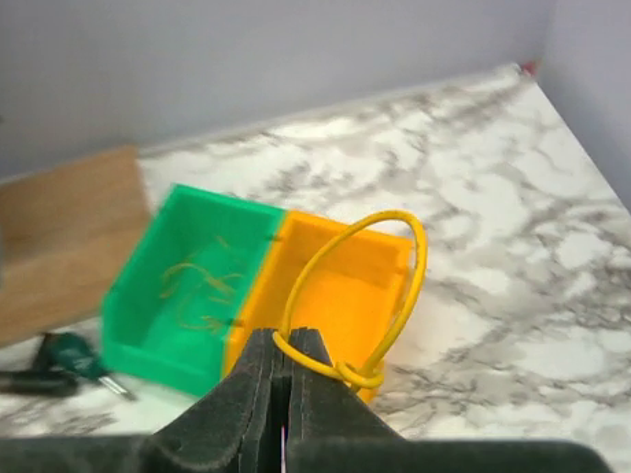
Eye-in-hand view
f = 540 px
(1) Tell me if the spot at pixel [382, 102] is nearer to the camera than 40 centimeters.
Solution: no
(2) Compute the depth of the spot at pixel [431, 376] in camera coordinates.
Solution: 48.3 centimeters
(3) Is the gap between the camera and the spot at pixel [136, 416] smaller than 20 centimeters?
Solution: no
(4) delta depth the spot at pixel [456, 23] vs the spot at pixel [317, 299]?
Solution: 12.5 centimeters
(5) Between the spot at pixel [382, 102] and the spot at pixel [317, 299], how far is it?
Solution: 29.9 centimeters
